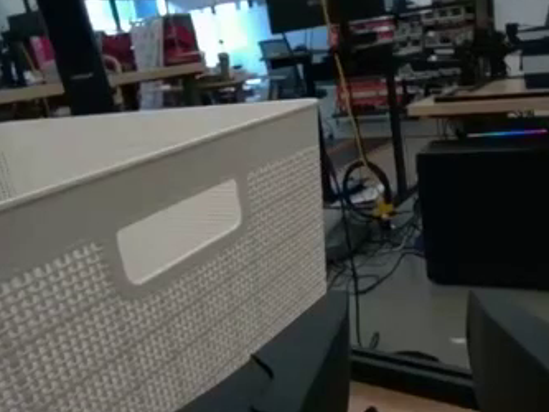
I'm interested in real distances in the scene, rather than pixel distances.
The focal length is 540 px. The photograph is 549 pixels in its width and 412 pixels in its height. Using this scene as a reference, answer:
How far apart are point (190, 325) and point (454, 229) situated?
7.050ft

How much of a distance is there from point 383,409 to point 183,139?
25.0 centimetres

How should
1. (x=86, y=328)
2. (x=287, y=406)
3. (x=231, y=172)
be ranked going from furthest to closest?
1. (x=231, y=172)
2. (x=86, y=328)
3. (x=287, y=406)

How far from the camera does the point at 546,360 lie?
0.223ft

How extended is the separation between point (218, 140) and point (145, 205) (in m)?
0.06

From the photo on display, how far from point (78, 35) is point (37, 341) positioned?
1.73 meters

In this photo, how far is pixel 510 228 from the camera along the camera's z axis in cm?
214.3

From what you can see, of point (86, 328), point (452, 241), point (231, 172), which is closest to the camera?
point (86, 328)

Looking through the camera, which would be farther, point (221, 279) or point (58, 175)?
point (58, 175)

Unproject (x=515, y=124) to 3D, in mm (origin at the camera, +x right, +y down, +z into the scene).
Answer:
(1061, -362, 2244)

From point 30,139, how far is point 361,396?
0.38 metres

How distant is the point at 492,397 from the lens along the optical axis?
0.08 metres

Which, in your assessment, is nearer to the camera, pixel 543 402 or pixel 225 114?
pixel 543 402

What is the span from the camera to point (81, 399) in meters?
0.22

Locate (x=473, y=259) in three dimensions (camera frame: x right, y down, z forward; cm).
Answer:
(87.8, 23.6, 225.6)

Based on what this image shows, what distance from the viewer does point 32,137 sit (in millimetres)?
531

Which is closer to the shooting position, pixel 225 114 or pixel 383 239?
pixel 225 114

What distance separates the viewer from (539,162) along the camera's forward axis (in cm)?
200.8

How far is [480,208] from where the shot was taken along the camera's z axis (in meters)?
2.17

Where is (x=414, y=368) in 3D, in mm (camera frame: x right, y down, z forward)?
(98, 114, 363)

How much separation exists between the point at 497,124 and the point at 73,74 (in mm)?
1670

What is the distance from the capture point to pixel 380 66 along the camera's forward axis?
2333 mm

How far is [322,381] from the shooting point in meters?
0.07
